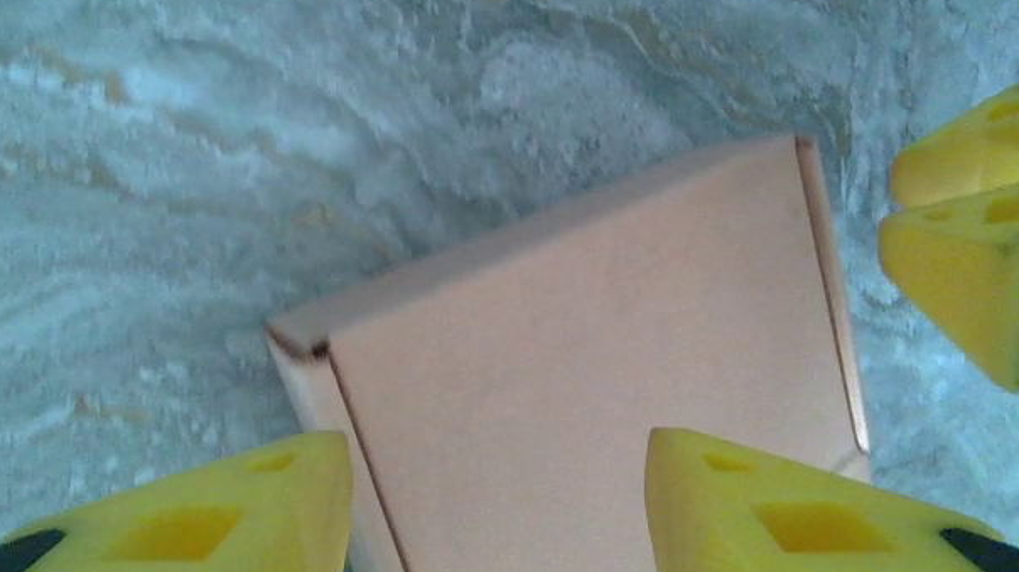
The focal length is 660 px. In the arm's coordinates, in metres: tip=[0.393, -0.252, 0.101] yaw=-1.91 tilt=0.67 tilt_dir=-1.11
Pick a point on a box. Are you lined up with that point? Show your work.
Box: pixel (614, 338)
Where the gripper would land if it went straight down: (395, 402)
Error right in the picture ≈ 0.055 m
Error up in the picture ≈ 0.008 m
Picture right, in the arm's axes = (cos(yaw), sin(yaw)) = (cos(-1.91), sin(-1.91)) = (-0.333, -0.943)
Picture up, in the arm's axes = (-sin(yaw), cos(yaw)) = (0.943, -0.333)
Move = error right × picture right + error up × picture up = 0.055 × (-0.333, -0.943) + 0.008 × (0.943, -0.333) = (-0.011, -0.055) m
New position = tip + move = (0.393, -0.252) + (-0.011, -0.055) = (0.382, -0.307) m
Length of the move = √((-0.011)² + (-0.055)²) = 0.056 m
Lined up (within 0.02 m)? 0.056 ≥ 0.02, so no
